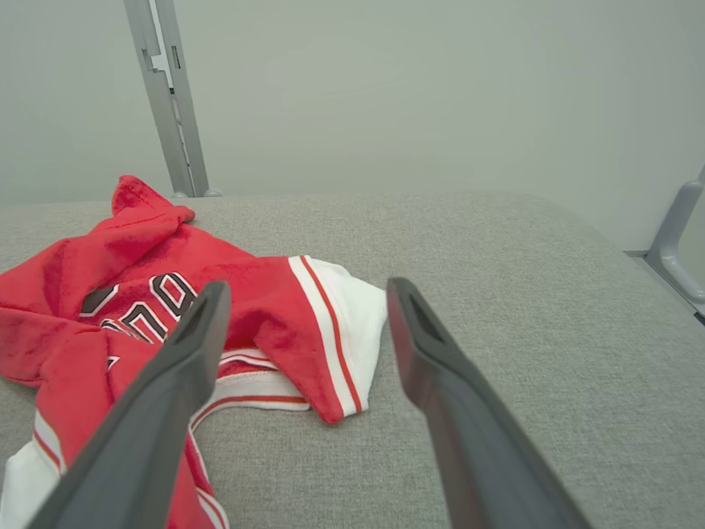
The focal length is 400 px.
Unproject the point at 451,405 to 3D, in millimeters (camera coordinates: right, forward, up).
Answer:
(18, 76, -26)

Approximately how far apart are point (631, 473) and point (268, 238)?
11.88 inches

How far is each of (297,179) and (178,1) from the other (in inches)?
14.13

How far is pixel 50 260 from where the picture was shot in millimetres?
254

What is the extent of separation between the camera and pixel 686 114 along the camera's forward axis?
77.2 centimetres

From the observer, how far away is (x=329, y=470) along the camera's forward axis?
0.20 m

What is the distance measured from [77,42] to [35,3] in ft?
0.26

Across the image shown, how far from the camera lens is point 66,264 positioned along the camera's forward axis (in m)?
0.26

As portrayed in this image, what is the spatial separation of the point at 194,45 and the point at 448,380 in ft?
2.39

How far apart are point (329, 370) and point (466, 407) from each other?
0.16 meters

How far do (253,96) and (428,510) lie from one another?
0.68 metres

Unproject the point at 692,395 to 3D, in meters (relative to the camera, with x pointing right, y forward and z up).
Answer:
(0.204, 0.263, -0.079)

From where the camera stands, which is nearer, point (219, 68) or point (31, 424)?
point (31, 424)

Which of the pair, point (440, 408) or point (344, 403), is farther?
point (344, 403)

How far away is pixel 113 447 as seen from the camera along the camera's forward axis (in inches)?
2.26

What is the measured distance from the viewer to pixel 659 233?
923 millimetres

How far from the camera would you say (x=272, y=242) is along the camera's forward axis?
1.215 ft

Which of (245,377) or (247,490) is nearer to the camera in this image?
(247,490)

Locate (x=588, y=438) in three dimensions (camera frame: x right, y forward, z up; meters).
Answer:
(0.127, 0.233, -0.095)

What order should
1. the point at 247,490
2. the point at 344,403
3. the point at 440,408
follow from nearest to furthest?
the point at 440,408 < the point at 247,490 < the point at 344,403

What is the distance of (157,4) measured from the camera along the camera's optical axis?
584 millimetres

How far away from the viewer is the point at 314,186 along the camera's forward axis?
2.602 ft

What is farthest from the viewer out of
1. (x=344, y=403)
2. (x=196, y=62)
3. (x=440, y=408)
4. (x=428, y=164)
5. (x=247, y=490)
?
(x=428, y=164)
